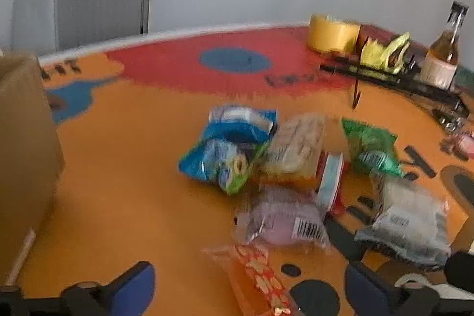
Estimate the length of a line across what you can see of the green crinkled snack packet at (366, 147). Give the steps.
Actual size ≈ 3.9 cm
Endpoints: (349, 151), (394, 143)
Apparent size = √((394 − 349)² + (151 − 143)²) = 46 px
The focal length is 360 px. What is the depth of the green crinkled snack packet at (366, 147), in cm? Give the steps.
Distance = focal length × actual size ÷ apparent size = 360 × 3.9 ÷ 46 = 30.5 cm
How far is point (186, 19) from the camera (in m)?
1.58
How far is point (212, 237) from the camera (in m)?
0.22
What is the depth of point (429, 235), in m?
0.21
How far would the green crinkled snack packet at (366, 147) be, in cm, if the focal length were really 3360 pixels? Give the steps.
Distance = focal length × actual size ÷ apparent size = 3360 × 3.9 ÷ 46 = 284.9 cm
